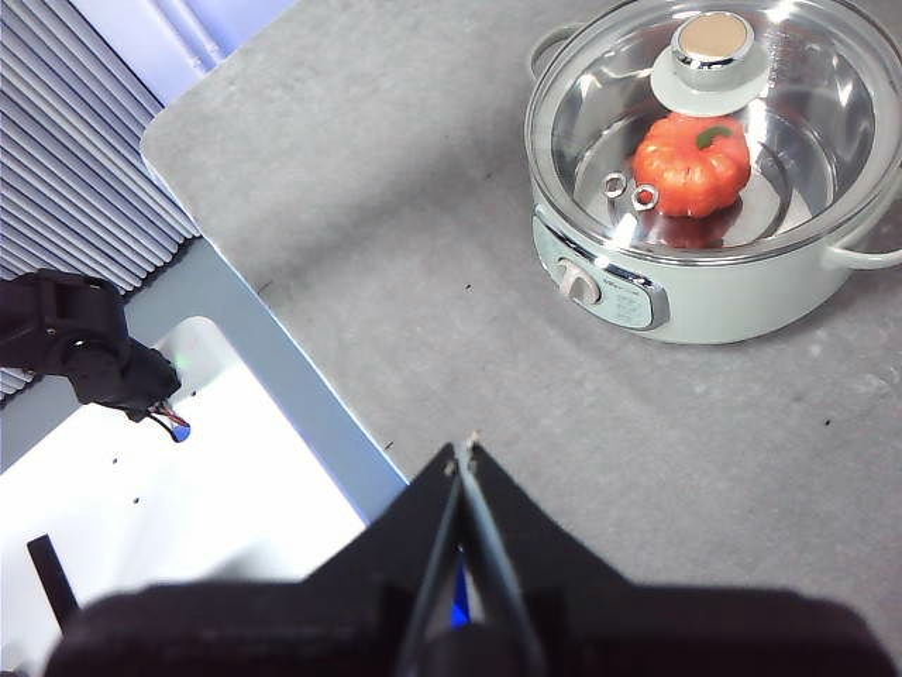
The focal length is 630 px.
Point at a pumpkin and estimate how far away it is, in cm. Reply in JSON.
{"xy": [689, 162], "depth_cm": 44.2}
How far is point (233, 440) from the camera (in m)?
0.562
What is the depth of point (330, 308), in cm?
60.1
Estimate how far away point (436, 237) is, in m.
0.604
